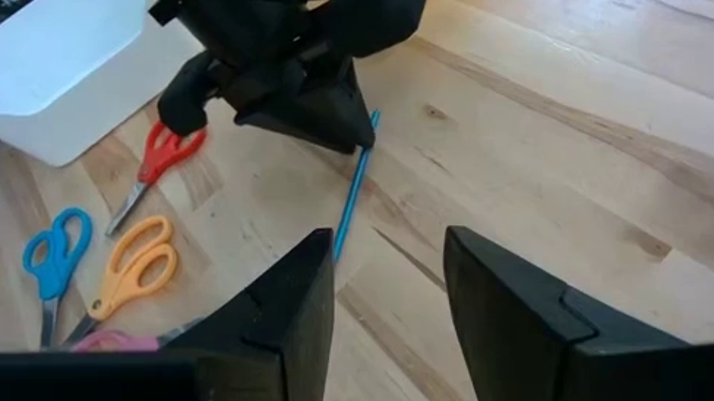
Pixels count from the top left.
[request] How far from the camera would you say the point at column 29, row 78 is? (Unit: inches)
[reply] 18.1 in
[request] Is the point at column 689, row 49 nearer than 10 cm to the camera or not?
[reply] no
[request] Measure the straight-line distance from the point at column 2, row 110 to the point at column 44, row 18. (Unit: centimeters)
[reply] 9.9 cm
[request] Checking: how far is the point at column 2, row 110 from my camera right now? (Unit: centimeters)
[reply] 42.8 cm
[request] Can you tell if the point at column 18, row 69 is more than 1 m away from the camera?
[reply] no
